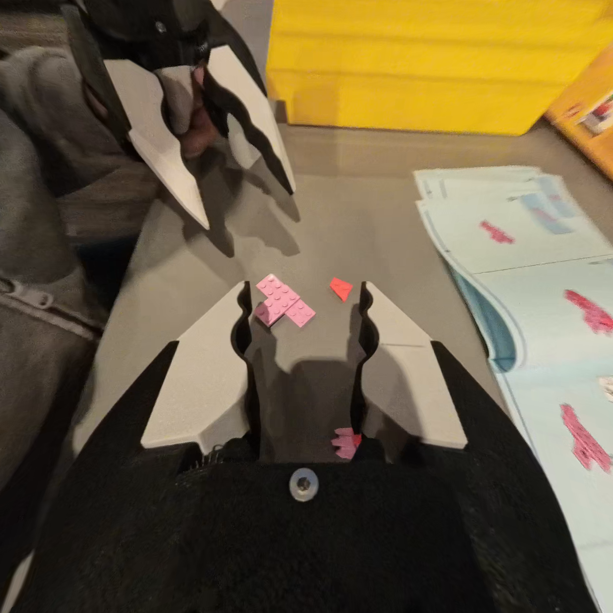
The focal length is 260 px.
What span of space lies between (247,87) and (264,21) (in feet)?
1.211

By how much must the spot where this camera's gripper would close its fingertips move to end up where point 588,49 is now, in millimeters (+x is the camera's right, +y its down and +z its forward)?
(236, -201, 62)

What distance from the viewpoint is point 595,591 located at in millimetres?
129

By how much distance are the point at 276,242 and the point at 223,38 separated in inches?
5.38

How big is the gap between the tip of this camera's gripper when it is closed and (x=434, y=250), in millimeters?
131

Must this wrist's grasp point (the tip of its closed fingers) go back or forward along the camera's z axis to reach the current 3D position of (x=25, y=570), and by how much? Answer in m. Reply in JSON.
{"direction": "back", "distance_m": 0.028}

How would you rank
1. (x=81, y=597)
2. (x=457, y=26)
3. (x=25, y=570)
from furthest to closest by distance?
(x=457, y=26) → (x=25, y=570) → (x=81, y=597)

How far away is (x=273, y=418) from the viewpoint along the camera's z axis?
159mm

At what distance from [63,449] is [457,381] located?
206mm

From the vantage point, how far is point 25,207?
16.3 centimetres

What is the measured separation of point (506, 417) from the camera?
0.066m

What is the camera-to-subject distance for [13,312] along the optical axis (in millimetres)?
145

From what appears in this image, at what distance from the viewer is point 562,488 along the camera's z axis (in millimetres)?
147

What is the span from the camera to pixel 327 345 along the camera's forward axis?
180 millimetres

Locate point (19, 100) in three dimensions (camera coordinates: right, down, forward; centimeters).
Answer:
(-22.7, -16.3, 20.3)

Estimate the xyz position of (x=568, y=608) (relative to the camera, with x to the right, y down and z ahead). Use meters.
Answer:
(0.040, 0.046, 0.039)

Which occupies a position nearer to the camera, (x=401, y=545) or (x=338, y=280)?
(x=401, y=545)

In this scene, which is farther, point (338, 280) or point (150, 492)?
point (338, 280)

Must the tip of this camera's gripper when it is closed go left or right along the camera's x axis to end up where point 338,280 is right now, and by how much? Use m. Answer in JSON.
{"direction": "right", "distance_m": 0.025}

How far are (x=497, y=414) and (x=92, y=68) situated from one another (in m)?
0.241

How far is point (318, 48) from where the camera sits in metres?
0.221

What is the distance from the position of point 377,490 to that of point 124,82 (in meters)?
0.222

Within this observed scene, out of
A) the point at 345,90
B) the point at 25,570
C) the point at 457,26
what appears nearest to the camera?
the point at 25,570

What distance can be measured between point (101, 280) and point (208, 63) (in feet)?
0.859

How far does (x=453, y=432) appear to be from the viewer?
63mm

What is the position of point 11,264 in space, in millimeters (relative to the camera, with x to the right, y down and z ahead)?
(-171, -24, 149)

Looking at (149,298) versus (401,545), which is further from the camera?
(149,298)
